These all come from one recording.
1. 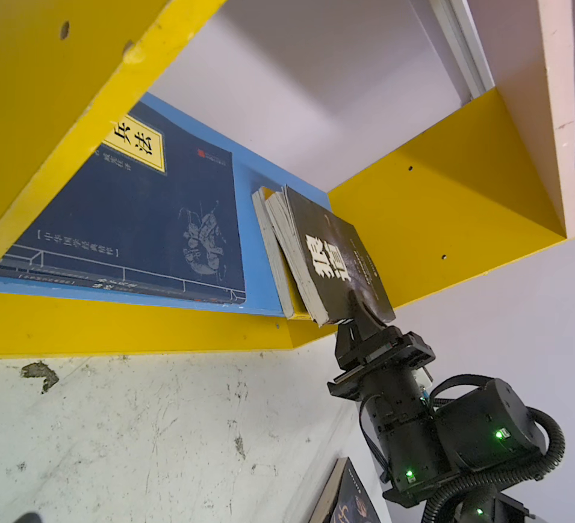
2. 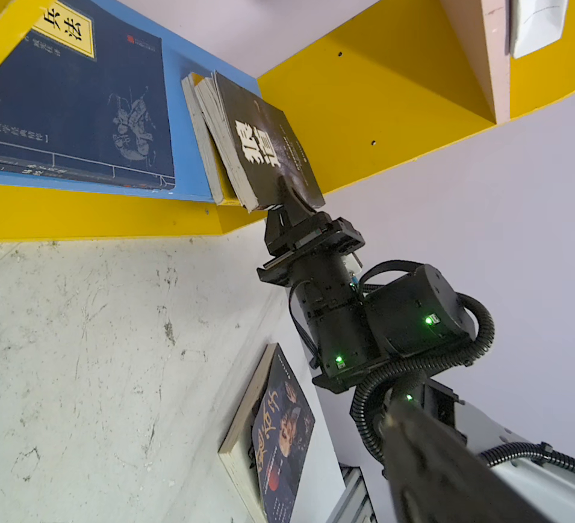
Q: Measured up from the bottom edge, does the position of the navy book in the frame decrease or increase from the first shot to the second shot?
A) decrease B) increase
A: B)
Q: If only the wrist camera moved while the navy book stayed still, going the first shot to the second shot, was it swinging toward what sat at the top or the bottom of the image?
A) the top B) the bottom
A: B)
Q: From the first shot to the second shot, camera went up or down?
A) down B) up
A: A)
